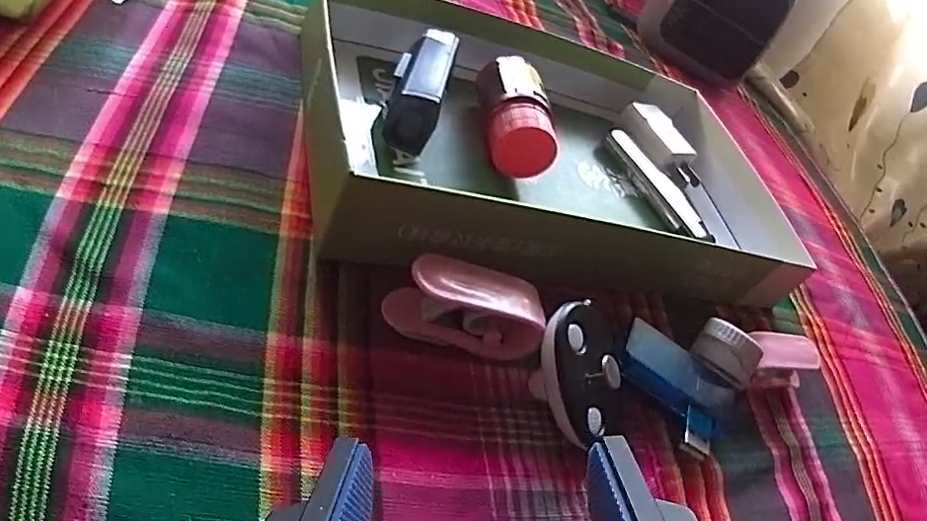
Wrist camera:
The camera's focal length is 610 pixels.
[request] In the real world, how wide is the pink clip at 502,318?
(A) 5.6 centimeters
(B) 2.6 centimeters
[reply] B
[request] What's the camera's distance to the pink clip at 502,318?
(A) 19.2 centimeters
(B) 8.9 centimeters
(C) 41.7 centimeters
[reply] A
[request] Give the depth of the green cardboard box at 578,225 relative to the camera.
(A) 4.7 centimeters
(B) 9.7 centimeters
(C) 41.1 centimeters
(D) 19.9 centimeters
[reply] D
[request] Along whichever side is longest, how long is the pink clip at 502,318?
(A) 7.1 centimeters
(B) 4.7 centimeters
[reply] B
